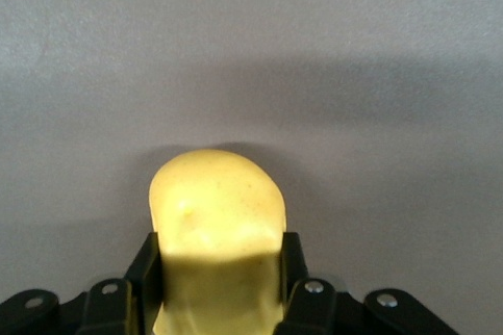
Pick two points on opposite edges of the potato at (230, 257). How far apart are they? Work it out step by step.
Real size ≈ 4.2 cm
Endpoints: (160, 257), (281, 257)
Size in pixels = 281 - 160 = 121 px
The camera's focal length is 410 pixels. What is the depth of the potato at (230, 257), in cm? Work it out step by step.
Depth = focal length · real size / size in pixels = 410 · 4.2 / 121 = 14.2 cm
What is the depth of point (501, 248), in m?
0.190
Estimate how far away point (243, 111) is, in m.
0.176
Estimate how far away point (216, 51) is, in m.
0.173
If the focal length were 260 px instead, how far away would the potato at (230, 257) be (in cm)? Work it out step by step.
Depth = focal length · real size / size in pixels = 260 · 4.2 / 121 = 9.0 cm
